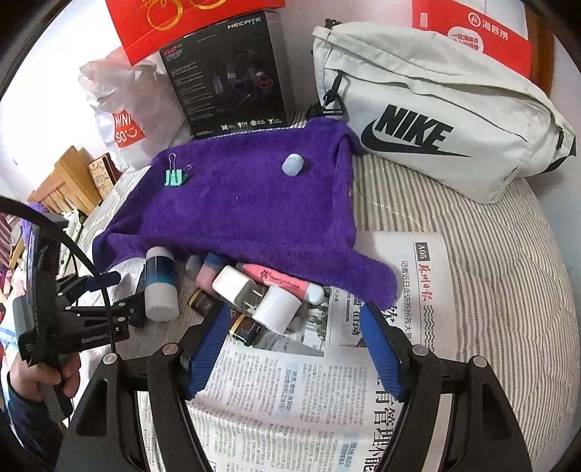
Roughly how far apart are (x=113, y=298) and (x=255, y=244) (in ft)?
0.74

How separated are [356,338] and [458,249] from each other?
0.14m

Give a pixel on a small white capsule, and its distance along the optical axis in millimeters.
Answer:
(292, 163), 268 millimeters

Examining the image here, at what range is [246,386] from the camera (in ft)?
0.51

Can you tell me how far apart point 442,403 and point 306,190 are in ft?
0.86

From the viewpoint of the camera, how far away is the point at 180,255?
0.22 meters

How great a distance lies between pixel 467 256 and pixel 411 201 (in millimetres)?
94

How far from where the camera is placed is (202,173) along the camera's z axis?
0.32m

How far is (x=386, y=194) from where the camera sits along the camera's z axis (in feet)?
0.81

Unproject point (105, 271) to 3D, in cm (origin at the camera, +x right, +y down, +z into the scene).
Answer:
(-28.7, 3.7, 24.6)

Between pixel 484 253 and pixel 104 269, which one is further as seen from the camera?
pixel 104 269

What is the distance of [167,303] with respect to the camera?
18.2 centimetres

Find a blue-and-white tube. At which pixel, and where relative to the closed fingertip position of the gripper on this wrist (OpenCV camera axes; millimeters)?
[159, 283], offset (-136, -1, 60)

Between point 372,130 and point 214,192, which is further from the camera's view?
point 214,192

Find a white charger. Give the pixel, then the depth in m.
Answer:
(234,284), 0.183 m

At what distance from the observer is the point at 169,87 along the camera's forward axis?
1.019 feet

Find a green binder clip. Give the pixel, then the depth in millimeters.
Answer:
(175,177), 312 millimeters

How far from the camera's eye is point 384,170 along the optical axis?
273 millimetres

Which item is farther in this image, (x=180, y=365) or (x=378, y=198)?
(x=378, y=198)

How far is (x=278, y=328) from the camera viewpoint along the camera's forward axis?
0.534 ft

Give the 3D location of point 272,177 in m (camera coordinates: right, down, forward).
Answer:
(-0.030, -0.092, 0.284)

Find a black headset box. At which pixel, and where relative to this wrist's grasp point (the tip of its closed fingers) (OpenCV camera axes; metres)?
(228,76), offset (-0.117, -0.332, 0.162)

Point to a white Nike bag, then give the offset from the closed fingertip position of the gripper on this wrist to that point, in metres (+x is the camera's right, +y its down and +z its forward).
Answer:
[435, 119], offset (0.154, -0.177, 0.052)
